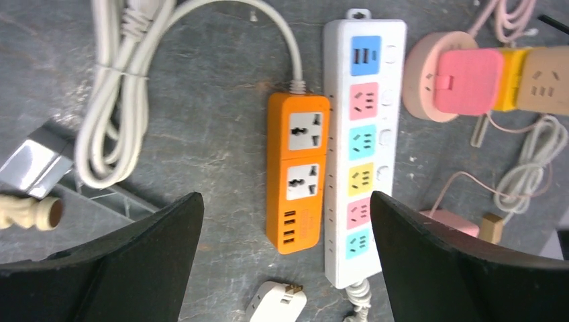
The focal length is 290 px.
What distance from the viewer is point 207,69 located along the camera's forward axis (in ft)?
0.781

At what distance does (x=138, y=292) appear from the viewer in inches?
3.32

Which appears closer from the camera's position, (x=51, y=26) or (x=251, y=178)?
(x=51, y=26)

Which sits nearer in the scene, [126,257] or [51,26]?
[126,257]

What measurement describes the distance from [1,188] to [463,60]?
404mm

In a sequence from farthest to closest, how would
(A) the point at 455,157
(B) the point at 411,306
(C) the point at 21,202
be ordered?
(A) the point at 455,157 → (C) the point at 21,202 → (B) the point at 411,306

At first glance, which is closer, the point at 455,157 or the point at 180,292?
the point at 180,292

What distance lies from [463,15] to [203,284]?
1.411ft

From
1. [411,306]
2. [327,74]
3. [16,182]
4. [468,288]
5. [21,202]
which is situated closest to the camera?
[468,288]

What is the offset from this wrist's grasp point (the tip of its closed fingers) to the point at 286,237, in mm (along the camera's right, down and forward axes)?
(-1, 56, 141)

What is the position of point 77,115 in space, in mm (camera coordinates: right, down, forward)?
(-154, -34, 208)

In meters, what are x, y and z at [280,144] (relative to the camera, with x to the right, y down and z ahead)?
(-0.008, -0.016, 0.257)

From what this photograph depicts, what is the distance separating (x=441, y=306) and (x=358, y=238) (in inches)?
10.45

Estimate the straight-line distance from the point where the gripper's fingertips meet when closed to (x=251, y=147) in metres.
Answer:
0.137

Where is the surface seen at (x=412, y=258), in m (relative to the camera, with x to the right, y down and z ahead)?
(0.042, 0.033, 0.098)

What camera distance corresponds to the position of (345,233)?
1.073ft

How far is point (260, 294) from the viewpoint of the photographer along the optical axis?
329 millimetres

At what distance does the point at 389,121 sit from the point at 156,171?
23.1cm

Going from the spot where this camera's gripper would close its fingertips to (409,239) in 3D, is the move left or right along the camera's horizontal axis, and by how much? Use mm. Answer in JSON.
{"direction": "right", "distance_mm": 44}

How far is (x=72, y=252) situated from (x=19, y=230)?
0.198 meters

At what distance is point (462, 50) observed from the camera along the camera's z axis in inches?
11.26

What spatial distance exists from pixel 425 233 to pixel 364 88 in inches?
8.24

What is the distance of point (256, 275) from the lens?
0.329 meters

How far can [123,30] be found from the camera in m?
0.191

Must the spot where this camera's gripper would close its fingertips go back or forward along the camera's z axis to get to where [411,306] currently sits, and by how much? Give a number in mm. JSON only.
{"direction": "back", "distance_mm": 49}

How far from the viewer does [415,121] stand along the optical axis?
365 millimetres

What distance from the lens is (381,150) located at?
0.312m
